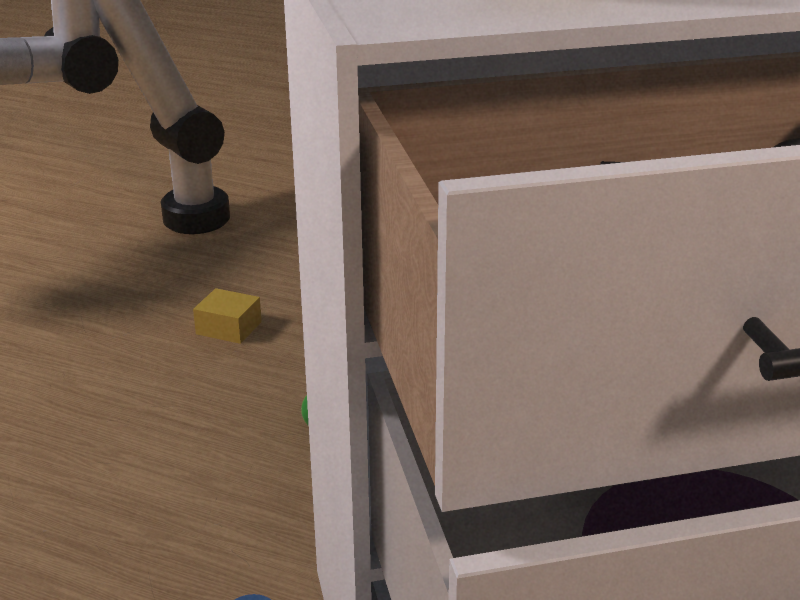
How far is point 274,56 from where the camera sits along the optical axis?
6.915 feet

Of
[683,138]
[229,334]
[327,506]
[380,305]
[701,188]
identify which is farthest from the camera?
[229,334]

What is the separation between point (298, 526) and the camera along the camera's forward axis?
0.969 metres

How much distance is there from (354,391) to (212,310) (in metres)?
0.641

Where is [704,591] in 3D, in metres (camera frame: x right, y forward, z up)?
(0.136, 0.502, -0.131)

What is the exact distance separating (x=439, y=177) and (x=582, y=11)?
0.381 ft

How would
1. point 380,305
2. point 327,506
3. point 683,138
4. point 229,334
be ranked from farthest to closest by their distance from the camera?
point 229,334 → point 327,506 → point 683,138 → point 380,305

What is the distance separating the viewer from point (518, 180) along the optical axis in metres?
0.412

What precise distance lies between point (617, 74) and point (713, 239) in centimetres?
19.5

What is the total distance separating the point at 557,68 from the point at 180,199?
80.8cm

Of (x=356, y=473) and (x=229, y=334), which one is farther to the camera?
(x=229, y=334)

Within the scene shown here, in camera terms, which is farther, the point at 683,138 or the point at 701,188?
the point at 683,138

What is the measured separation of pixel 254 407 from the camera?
3.684ft

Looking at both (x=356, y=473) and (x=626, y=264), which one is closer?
(x=626, y=264)

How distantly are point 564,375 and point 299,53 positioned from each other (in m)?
0.285

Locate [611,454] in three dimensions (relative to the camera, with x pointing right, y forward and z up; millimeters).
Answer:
(91, 483, -67)

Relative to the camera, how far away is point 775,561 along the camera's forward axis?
503 mm

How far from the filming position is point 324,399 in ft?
2.381

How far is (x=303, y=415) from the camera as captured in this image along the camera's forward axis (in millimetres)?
1073

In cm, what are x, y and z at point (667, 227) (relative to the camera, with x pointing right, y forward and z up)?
(10.3, 43.2, 2.8)

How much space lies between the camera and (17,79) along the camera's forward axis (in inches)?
49.89

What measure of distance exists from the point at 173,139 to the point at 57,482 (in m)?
0.522

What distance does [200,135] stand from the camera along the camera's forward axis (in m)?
1.404
